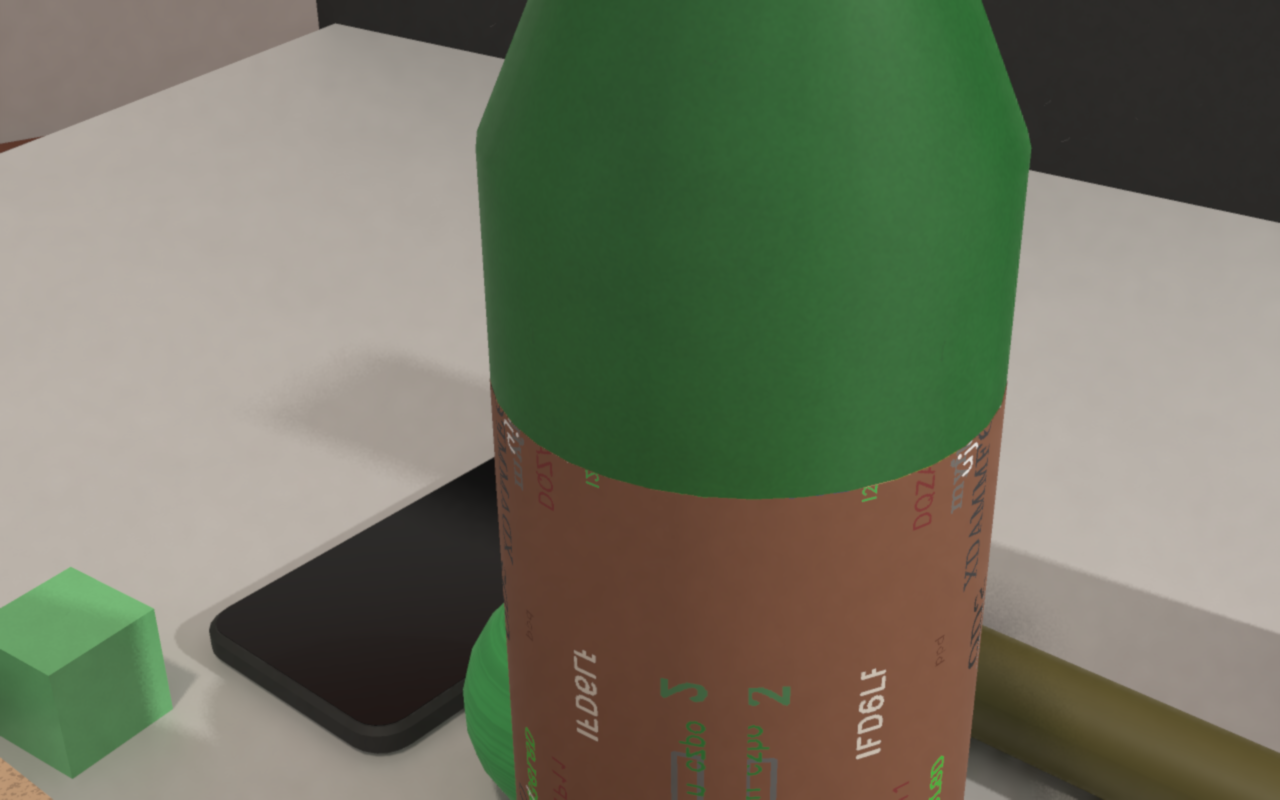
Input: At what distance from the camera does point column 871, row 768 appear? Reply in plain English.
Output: Depth: 25.2cm.
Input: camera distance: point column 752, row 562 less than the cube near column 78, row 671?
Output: yes
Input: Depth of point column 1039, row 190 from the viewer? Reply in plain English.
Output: Estimated at 69.3cm.
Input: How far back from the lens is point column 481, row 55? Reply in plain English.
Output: I'd say 84.8cm.
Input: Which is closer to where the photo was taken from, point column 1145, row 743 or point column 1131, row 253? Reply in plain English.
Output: It's point column 1145, row 743.
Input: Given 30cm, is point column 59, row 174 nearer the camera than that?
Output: no
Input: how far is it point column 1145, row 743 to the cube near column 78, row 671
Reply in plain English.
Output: That's roughly 23.7cm.
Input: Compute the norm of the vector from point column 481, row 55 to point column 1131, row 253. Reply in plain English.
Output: The distance is about 35.1cm.
